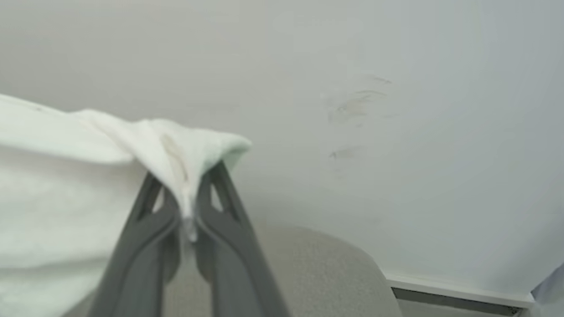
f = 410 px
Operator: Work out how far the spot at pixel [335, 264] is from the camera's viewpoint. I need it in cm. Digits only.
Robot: 56
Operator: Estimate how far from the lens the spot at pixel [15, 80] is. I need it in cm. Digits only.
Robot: 57
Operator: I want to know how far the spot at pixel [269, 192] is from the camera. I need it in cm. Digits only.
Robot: 76
